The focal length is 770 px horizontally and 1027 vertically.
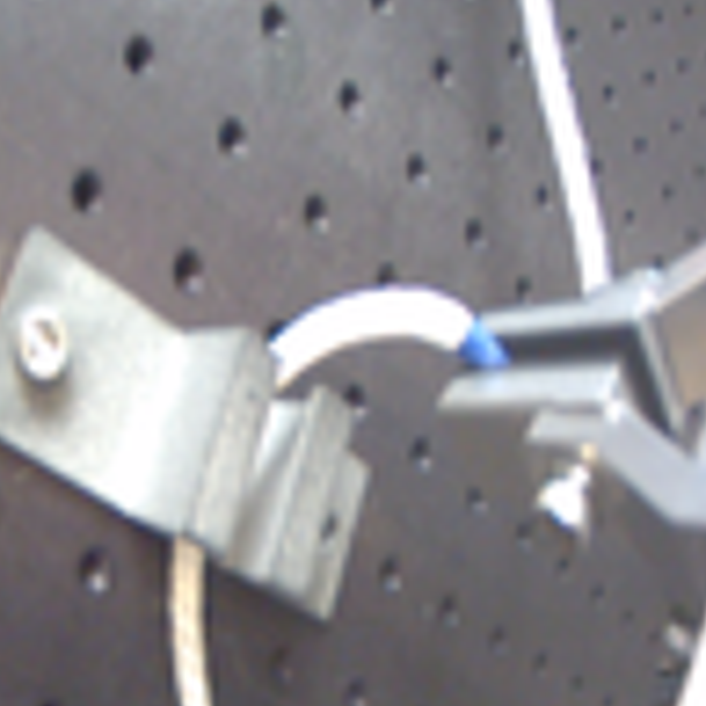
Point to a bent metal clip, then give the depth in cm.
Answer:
[192, 440], 13.0 cm

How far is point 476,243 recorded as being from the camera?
0.694ft

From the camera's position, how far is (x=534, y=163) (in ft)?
0.745

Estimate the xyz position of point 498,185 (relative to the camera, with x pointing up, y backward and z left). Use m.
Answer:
(0.036, -0.216, -0.042)

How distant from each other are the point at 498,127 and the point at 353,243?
0.207 feet

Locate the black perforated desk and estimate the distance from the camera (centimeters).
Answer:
(61, 149), 13.5 centimeters

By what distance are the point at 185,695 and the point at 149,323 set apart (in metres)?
0.057

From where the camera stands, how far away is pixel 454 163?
0.669ft

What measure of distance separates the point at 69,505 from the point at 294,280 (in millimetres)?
62

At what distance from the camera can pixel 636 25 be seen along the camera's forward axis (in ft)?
0.901

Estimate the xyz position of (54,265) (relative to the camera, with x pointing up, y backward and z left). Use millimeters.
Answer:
(12, -132, 54)

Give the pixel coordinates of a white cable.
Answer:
(360, 316)

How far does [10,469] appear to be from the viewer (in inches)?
5.04

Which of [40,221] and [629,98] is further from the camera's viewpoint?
[629,98]

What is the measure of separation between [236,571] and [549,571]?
12.1 cm

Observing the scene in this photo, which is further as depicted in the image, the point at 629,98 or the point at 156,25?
the point at 629,98

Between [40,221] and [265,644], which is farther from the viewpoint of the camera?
[265,644]

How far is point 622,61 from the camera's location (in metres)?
0.265

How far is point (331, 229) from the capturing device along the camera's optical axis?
0.579ft

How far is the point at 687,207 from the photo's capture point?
29.7cm
